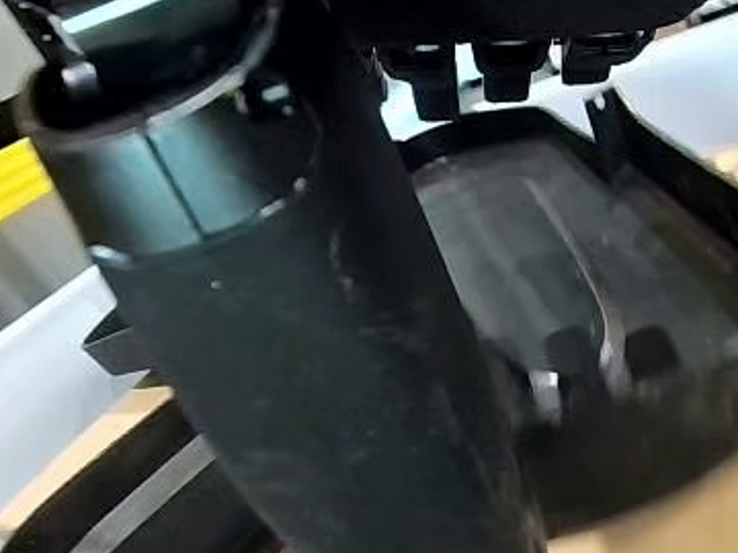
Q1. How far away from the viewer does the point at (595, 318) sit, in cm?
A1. 21.8cm

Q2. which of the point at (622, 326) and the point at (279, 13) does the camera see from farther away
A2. the point at (622, 326)

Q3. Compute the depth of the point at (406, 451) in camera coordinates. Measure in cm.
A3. 7.2cm

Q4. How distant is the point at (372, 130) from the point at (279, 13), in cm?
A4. 1.5cm

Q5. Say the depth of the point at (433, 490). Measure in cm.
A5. 7.6cm

